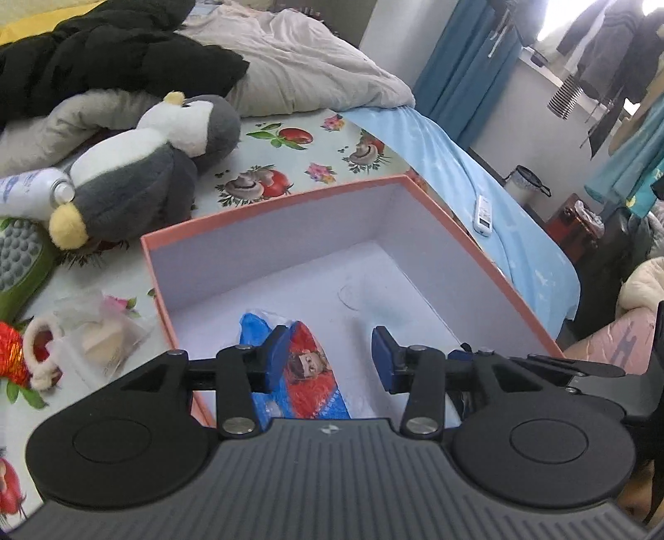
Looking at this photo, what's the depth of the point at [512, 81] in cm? 165 centimetres.
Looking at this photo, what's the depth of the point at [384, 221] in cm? 41 centimetres.
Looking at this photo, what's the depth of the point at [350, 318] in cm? 36 centimetres.
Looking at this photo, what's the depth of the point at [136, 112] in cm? 40 centimetres.
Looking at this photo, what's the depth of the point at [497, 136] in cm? 194 centimetres.
